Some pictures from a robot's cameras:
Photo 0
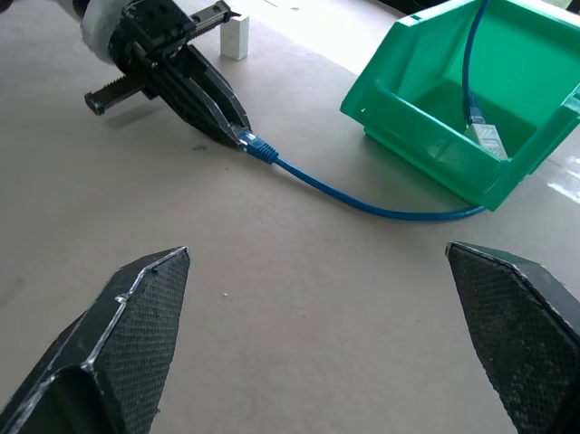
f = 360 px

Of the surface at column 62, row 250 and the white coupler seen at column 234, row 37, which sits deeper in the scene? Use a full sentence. Ranking the surface at column 62, row 250 and the white coupler seen at column 234, row 37 by depth, the farther comes out as the white coupler seen at column 234, row 37.
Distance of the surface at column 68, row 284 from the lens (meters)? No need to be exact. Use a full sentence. Relative to the camera, the surface at column 68, row 284 sits at a depth of 0.17 m.
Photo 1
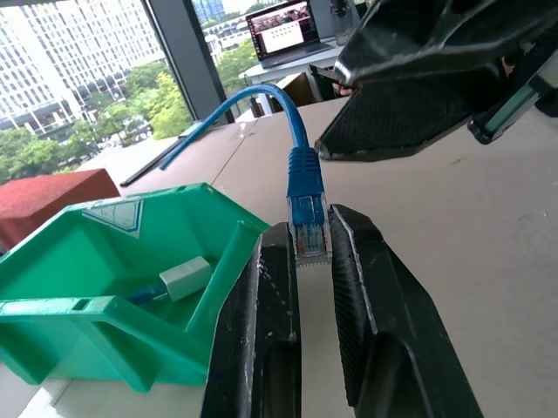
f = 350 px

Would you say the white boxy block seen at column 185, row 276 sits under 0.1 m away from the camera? No
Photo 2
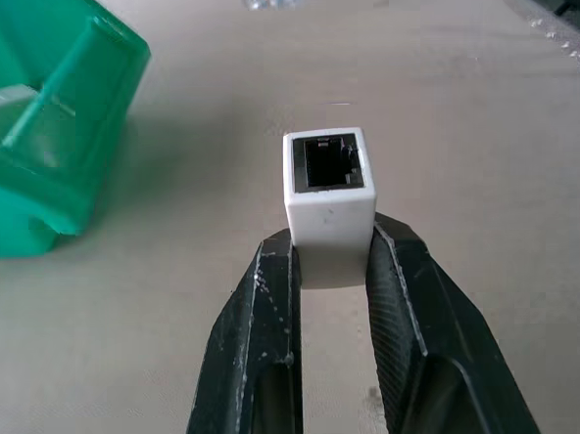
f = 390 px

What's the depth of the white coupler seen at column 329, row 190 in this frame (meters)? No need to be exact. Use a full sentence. The white coupler seen at column 329, row 190 has a depth from the camera of 0.07 m.
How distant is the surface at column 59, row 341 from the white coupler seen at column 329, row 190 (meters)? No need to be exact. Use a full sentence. From the white coupler seen at column 329, row 190 to the surface at column 59, row 341 it is 0.10 m.
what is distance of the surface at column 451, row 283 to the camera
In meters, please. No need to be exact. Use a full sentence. The z-distance from the camera to the surface at column 451, row 283 is 0.07 m.
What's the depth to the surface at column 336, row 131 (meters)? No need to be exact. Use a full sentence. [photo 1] The distance between the lens and the surface at column 336, row 131 is 0.11 m.
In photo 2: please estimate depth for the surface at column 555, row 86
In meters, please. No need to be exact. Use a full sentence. The surface at column 555, row 86 sits 0.21 m from the camera.
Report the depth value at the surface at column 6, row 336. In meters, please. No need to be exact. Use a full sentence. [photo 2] The camera is separated from the surface at column 6, row 336 by 0.12 m.
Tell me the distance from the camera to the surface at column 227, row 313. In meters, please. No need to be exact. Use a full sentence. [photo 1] Relative to the camera, the surface at column 227, row 313 sits at a depth of 0.07 m.
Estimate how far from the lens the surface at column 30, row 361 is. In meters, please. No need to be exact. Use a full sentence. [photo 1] The distance between the lens and the surface at column 30, row 361 is 0.22 m.
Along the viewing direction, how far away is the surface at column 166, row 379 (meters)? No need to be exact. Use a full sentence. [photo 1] In camera coordinates, the surface at column 166, row 379 has a depth of 0.20 m.
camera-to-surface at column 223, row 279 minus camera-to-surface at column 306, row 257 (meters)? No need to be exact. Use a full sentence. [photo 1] The depth gap between the surface at column 306, row 257 and the farther surface at column 223, row 279 is 0.12 m.
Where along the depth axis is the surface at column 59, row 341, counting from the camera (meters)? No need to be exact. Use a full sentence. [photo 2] Seen from the camera, the surface at column 59, row 341 lies at a depth of 0.12 m.
